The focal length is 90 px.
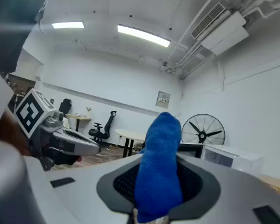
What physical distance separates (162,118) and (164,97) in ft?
10.060

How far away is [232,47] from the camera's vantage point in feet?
3.240

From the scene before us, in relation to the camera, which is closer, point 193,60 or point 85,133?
point 193,60

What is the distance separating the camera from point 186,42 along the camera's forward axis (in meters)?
1.748

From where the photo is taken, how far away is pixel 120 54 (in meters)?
2.869

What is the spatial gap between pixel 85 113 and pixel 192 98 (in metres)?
3.397

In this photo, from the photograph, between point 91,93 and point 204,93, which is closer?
point 204,93

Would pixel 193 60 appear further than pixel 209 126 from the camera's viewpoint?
Yes

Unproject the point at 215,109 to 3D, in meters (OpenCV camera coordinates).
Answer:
(1.514, -0.035, 1.412)

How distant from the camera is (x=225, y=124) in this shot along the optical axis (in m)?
1.114

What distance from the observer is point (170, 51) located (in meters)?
2.197

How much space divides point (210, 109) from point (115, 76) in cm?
292.2

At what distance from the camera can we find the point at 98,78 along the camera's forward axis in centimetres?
285.4

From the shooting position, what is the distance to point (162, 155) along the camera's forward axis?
2.98 inches

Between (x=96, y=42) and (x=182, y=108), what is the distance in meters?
3.743

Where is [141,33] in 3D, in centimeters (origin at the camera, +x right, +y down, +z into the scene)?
(-5.5, -163.1, 152.3)

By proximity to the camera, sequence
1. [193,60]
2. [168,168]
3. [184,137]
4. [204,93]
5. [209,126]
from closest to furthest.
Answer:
1. [168,168]
2. [209,126]
3. [184,137]
4. [204,93]
5. [193,60]

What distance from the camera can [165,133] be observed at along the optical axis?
3.61 inches

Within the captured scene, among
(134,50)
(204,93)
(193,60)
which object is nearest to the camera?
(204,93)

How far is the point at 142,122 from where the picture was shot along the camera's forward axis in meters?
2.982

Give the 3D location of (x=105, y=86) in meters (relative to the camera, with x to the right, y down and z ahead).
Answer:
(-1.147, -0.807, 2.868)

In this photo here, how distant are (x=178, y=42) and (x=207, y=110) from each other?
1.708 m

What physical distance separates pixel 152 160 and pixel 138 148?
2589 millimetres
